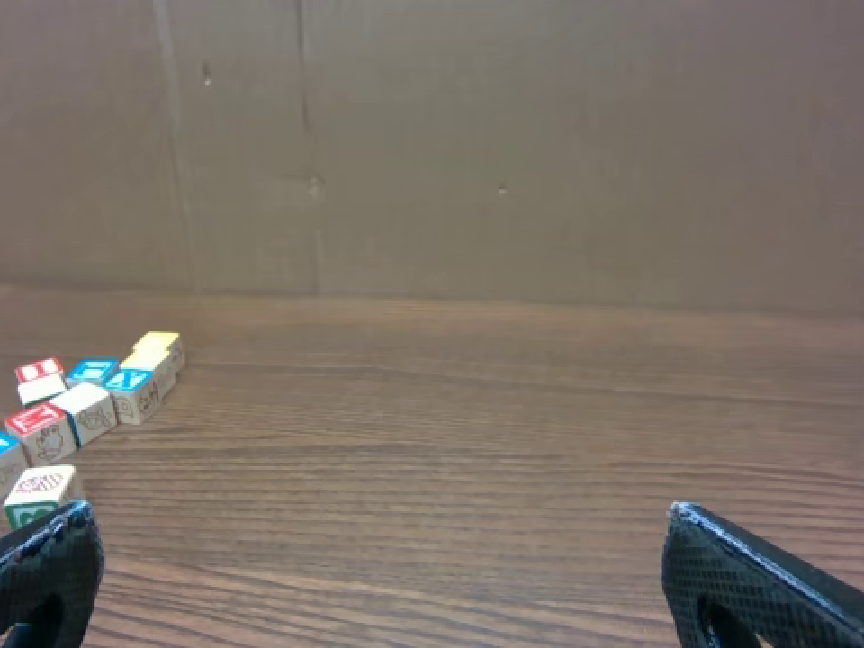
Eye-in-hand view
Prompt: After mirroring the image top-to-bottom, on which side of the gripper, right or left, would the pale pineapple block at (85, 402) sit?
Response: left

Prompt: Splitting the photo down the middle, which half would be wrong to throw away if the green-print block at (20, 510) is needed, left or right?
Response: left

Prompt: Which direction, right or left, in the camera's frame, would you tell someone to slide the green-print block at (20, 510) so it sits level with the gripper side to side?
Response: right

